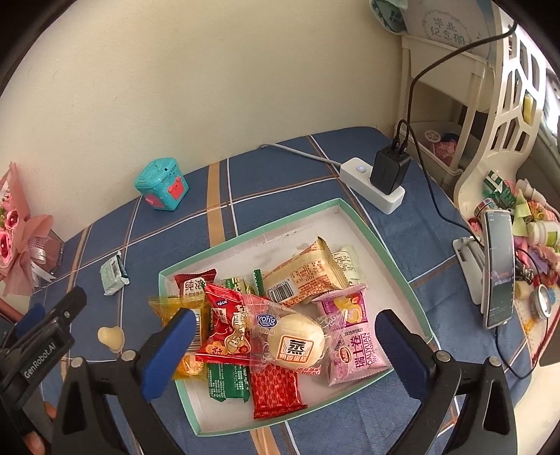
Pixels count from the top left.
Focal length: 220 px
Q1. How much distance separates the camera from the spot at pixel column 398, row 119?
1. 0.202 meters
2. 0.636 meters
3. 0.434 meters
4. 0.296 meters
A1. 3. 0.434 meters

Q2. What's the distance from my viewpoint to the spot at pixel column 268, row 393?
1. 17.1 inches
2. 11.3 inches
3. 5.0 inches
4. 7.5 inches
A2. 4. 7.5 inches

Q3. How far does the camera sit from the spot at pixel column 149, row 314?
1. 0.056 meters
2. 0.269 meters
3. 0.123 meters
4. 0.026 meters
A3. 2. 0.269 meters

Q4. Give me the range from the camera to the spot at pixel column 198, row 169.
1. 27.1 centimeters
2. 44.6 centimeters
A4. 2. 44.6 centimeters

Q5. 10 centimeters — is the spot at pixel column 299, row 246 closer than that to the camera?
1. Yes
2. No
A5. 2. No

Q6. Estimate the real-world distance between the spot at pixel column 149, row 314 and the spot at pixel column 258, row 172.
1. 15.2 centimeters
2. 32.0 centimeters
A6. 2. 32.0 centimeters

